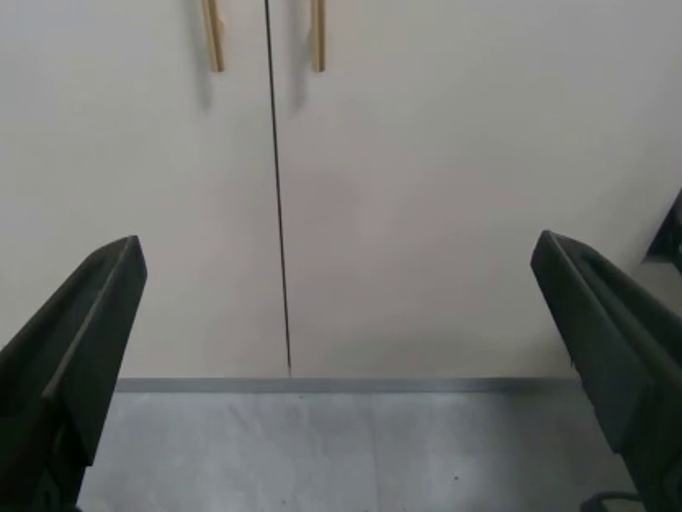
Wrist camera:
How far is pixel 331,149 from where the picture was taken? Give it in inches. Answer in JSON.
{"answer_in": 19.3}
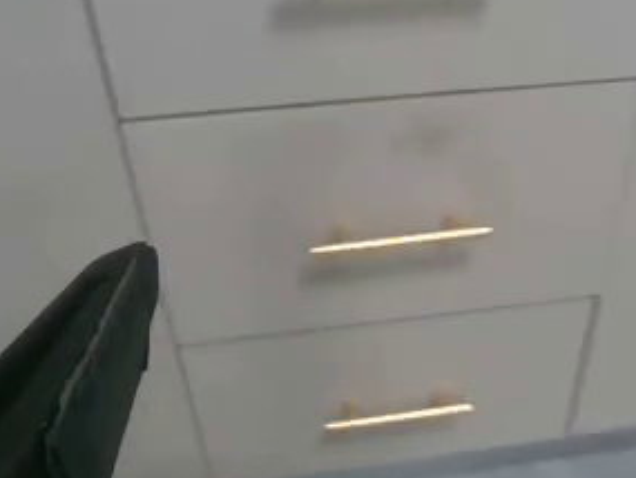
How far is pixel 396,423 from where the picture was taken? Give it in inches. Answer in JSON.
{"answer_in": 31.9}
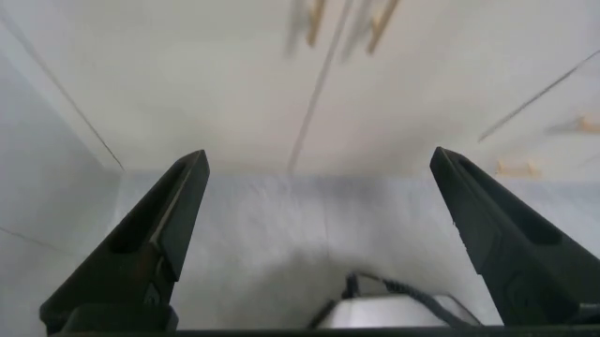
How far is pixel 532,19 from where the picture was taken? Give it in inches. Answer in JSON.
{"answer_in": 15.4}
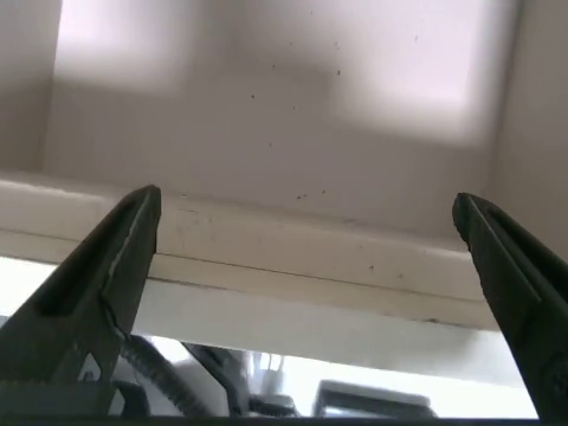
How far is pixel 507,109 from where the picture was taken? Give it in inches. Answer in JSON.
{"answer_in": 10.3}
